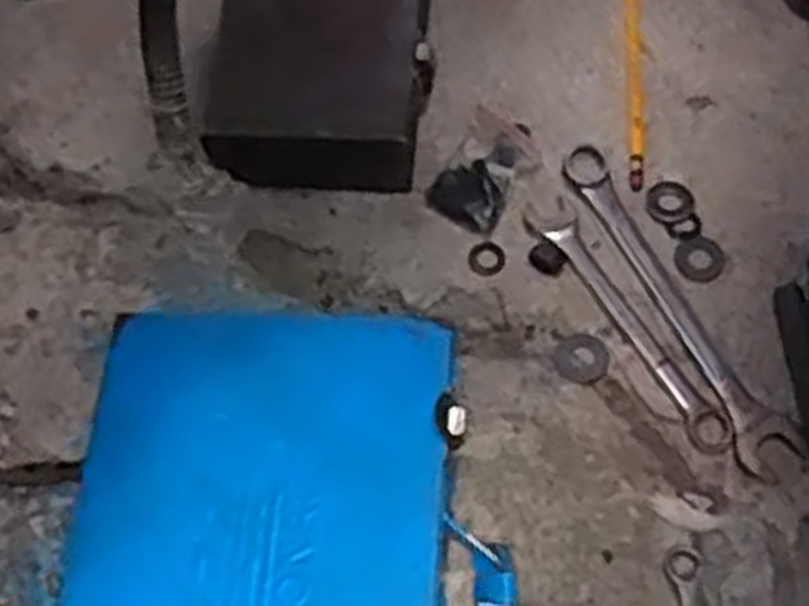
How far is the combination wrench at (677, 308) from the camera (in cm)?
62.1
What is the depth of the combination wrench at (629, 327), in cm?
61.3
